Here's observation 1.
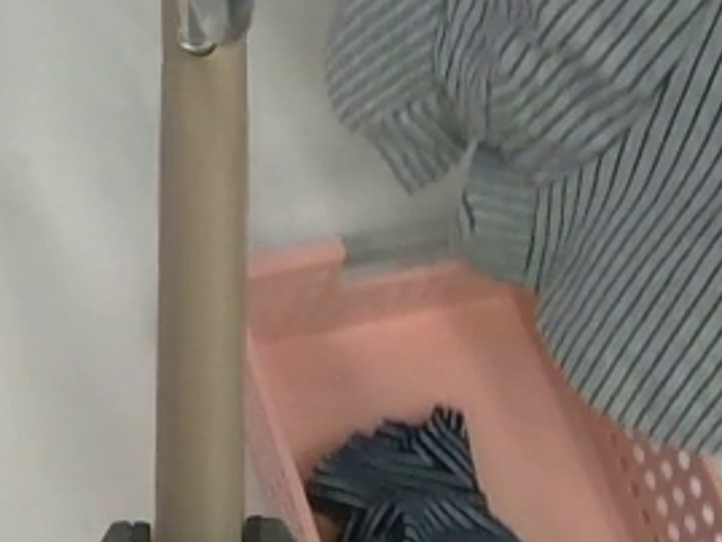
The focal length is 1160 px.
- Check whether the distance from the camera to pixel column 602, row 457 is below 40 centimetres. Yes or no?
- No
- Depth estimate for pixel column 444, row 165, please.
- 50.4 centimetres
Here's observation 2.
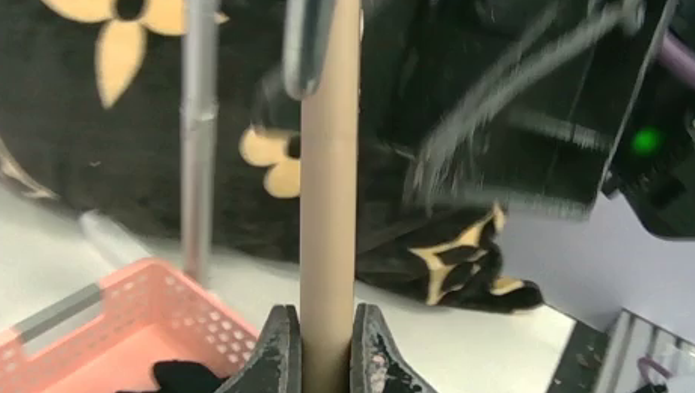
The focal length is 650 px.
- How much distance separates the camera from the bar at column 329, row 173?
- 11.6 centimetres
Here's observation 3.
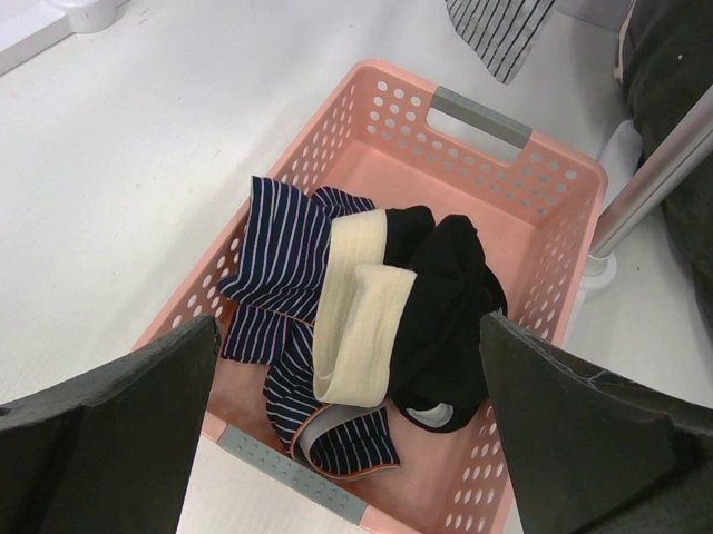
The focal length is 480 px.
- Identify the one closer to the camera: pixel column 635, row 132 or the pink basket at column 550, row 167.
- The pink basket at column 550, row 167
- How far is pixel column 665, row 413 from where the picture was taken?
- 7.2 centimetres
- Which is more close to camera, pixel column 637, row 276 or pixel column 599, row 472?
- Pixel column 599, row 472
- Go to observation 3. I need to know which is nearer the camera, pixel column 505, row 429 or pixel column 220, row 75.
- Pixel column 505, row 429
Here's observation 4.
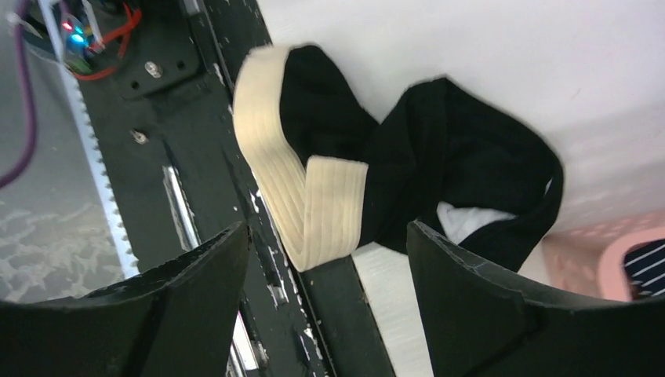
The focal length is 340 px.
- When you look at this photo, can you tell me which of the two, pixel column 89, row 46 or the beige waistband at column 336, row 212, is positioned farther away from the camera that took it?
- Pixel column 89, row 46
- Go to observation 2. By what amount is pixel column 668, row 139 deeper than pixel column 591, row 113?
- 9.3 centimetres
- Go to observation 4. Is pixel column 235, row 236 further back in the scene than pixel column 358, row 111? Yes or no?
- No
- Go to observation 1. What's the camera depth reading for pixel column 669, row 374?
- 43.2 centimetres
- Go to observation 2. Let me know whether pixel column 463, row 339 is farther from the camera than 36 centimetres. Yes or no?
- Yes
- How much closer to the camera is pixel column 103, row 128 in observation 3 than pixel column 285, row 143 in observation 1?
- 30.6 centimetres
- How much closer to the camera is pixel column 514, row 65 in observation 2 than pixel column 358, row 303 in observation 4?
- 7.4 centimetres
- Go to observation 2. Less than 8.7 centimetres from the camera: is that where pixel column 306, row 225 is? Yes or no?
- No
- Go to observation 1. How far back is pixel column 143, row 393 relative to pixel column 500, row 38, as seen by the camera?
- 20.2 centimetres
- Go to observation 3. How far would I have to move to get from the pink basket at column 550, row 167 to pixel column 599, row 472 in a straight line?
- 33.2 centimetres
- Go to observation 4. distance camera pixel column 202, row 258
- 10.0 centimetres
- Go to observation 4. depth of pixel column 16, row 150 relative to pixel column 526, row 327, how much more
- 22.1 centimetres
